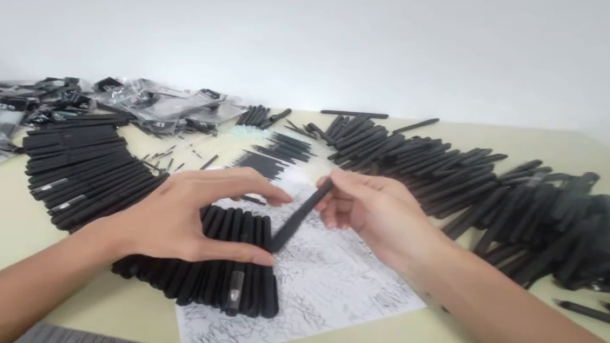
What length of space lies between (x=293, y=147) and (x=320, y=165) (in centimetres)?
7.1

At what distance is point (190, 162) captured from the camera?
1.289ft

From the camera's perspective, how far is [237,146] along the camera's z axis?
46.1cm

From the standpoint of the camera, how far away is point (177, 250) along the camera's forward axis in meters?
0.179

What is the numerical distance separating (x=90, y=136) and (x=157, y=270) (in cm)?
35.0

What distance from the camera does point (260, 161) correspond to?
432 mm

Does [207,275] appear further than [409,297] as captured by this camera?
No

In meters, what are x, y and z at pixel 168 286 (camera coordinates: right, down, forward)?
(-0.112, 0.129, 0.201)

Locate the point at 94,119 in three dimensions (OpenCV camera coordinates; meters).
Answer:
(-0.400, -0.137, 0.458)

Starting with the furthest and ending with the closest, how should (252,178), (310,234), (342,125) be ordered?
1. (342,125)
2. (310,234)
3. (252,178)

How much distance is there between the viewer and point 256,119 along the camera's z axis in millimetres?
559

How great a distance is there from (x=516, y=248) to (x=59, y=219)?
0.486 m

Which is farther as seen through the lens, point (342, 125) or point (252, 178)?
point (342, 125)

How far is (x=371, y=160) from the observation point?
1.510ft

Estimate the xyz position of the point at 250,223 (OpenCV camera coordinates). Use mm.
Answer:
(-59, 77, 296)

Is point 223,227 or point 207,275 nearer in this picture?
point 207,275

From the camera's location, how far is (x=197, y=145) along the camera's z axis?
44.1 cm

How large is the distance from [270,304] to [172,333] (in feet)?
0.278

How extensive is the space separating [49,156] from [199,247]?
35.3cm

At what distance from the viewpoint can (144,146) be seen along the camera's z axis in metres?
0.413

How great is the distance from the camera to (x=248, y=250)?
0.192 meters

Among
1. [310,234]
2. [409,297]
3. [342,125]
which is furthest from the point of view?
[342,125]

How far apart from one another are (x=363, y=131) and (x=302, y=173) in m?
0.194
